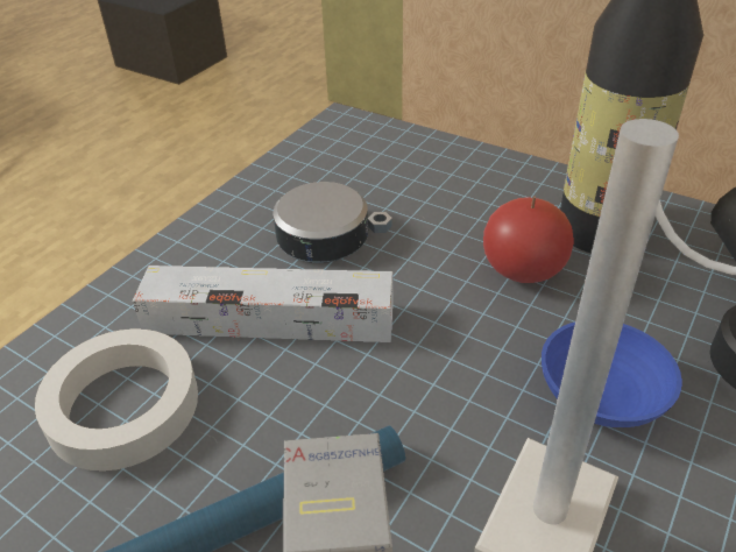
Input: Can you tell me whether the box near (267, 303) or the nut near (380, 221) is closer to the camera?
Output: the box
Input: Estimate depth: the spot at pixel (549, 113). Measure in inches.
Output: 35.8 in
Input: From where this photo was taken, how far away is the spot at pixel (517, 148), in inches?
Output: 38.1 in
